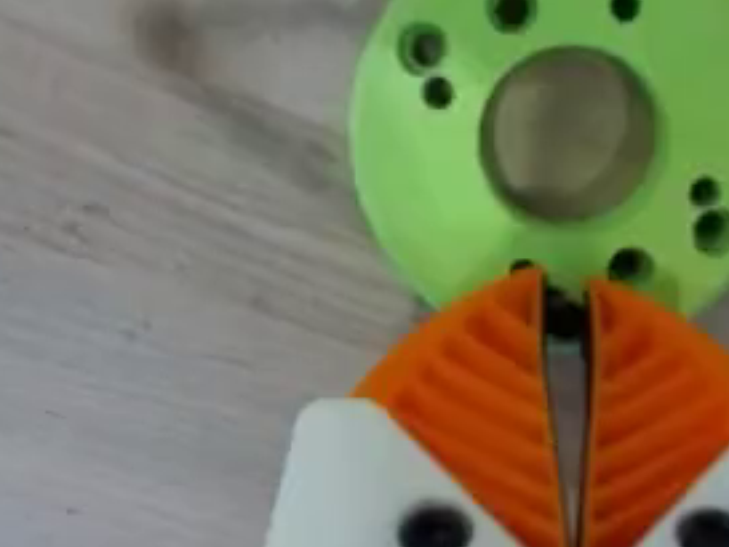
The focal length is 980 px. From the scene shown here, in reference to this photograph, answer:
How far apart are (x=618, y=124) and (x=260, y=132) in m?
0.080

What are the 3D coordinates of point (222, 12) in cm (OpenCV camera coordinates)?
(-3.0, -5.7, 22.1)

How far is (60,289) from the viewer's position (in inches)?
9.40

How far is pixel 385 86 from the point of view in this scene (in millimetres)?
212

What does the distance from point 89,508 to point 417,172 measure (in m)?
0.115

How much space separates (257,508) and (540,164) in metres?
0.107

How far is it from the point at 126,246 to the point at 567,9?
0.367 ft

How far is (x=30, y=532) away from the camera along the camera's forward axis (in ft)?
0.827

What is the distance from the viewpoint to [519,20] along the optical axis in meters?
0.210

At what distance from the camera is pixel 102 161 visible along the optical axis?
23.1 centimetres

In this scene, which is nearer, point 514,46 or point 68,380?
point 514,46

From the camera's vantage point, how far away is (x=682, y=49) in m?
0.202

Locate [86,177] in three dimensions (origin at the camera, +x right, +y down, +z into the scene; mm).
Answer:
(-60, -21, 232)

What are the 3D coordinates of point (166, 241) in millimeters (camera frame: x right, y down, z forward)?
(-43, -7, 233)

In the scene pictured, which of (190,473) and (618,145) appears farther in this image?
(190,473)

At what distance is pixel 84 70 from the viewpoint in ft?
0.747

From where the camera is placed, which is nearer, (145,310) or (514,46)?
(514,46)

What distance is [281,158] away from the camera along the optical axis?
226mm

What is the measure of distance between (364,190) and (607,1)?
2.61 inches

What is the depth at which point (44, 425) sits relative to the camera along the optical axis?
0.246 metres

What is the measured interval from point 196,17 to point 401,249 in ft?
0.219
